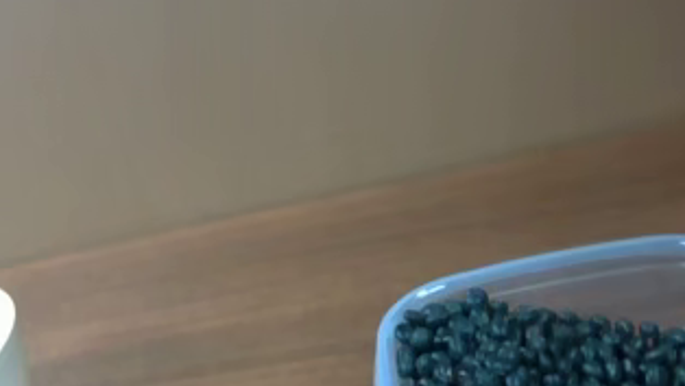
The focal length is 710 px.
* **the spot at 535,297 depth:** 326mm
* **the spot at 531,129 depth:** 617mm
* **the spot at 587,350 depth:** 306mm
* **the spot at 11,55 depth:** 587mm
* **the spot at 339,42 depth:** 586mm
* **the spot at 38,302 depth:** 575mm
